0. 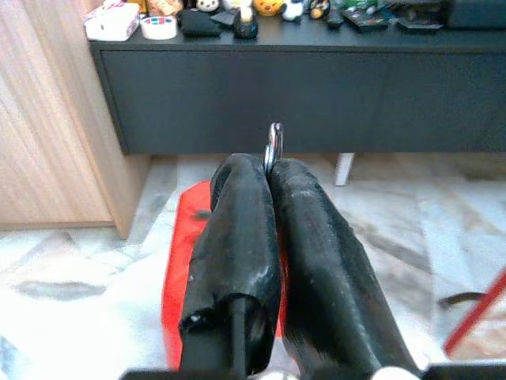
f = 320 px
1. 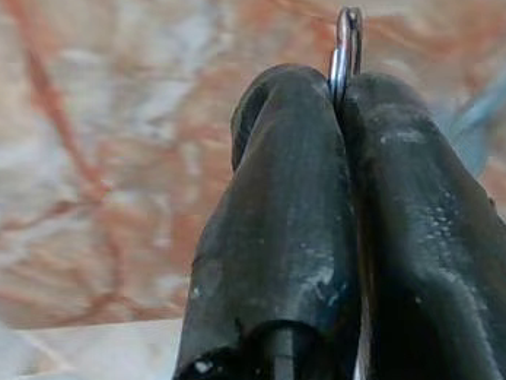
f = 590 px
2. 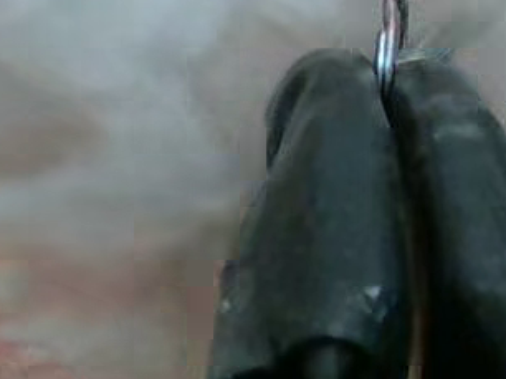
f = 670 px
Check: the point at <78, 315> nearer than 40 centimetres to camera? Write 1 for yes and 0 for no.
1
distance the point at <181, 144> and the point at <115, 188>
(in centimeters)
2.4
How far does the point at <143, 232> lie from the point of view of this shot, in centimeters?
20.5
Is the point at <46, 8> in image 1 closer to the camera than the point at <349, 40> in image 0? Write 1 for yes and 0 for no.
1
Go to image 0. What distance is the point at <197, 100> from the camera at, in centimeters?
90.1
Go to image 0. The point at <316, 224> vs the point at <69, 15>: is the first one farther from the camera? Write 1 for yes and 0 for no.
0
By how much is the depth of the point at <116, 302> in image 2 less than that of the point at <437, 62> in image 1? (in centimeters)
21.0
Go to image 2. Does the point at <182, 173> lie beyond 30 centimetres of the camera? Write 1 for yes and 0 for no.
0
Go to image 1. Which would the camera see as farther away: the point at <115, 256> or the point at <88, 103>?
point at <115, 256>
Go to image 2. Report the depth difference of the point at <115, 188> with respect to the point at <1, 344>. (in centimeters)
-3.7
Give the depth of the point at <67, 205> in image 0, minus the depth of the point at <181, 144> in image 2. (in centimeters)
73.4
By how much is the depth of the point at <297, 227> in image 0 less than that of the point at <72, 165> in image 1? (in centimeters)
43.4
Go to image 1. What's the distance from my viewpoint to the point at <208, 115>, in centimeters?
46.2
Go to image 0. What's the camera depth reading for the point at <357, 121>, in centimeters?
96.2
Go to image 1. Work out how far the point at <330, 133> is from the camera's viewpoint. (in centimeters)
7.0
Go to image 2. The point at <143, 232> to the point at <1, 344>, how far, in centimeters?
6.6
